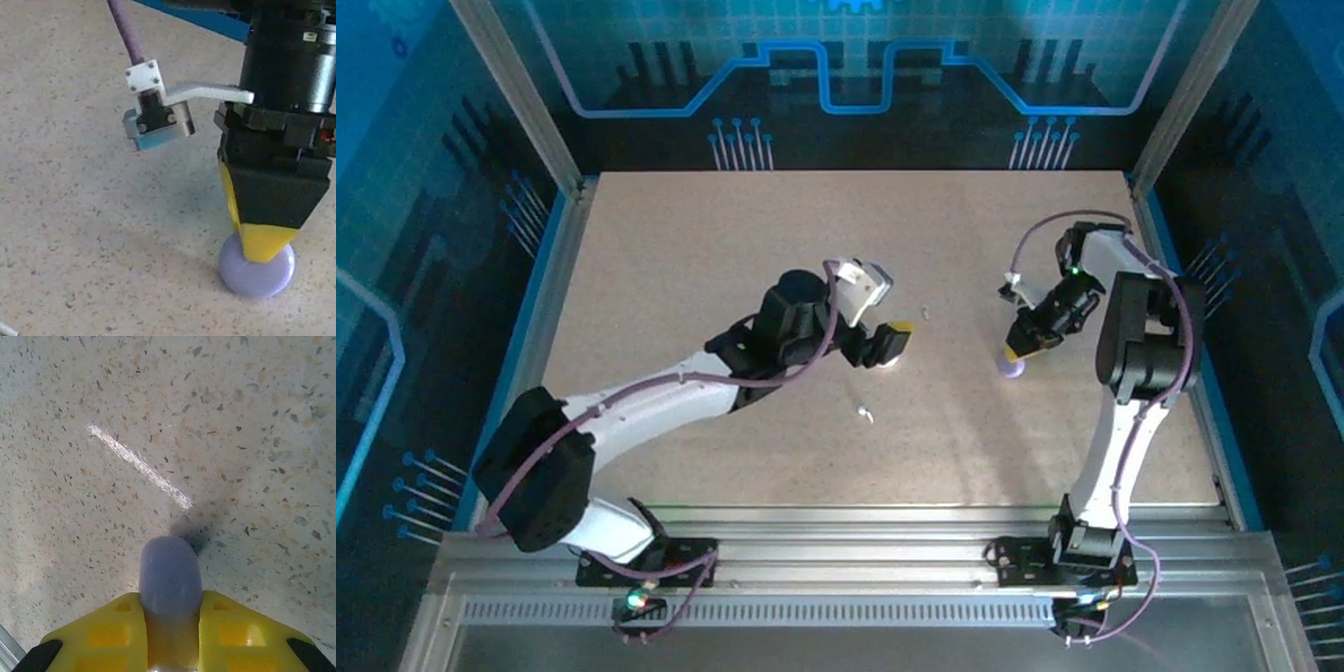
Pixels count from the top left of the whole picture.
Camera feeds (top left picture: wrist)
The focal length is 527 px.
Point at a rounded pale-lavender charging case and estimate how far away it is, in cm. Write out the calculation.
Position in the image: (257, 270)
Endpoints: (219, 260), (292, 276)
Apparent span = √((292 - 219)² + (276 - 260)²) = 75 px
Physical span ≈ 4.8 cm
Distance = focal length × physical span / apparent span = 527 × 4.8 / 75 = 33.7 cm
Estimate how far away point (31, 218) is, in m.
0.40
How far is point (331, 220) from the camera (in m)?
0.41
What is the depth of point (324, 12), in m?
0.29
